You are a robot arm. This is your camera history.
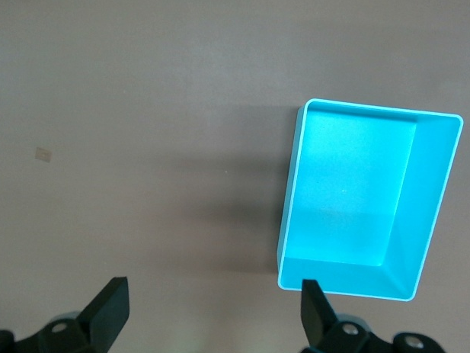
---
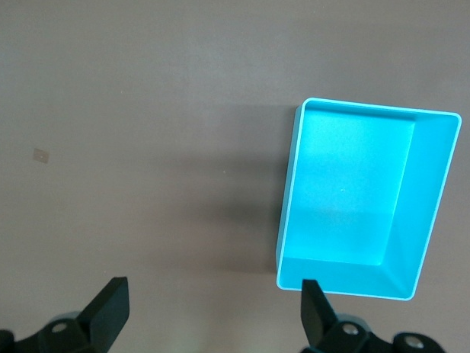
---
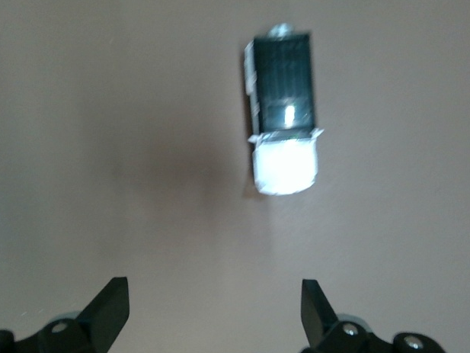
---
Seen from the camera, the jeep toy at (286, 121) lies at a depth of 22.3 centimetres.
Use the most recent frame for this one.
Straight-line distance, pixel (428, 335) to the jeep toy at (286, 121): 25.7 centimetres.
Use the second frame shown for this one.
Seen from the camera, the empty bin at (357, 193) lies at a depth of 56.4 centimetres.
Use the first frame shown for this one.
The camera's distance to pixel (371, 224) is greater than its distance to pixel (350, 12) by 8.1 centimetres.
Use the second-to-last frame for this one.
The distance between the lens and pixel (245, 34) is 50.8 centimetres.
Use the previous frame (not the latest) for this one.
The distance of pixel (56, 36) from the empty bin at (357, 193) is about 61.7 centimetres.
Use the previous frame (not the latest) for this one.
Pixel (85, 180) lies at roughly 57.1 centimetres from the camera.
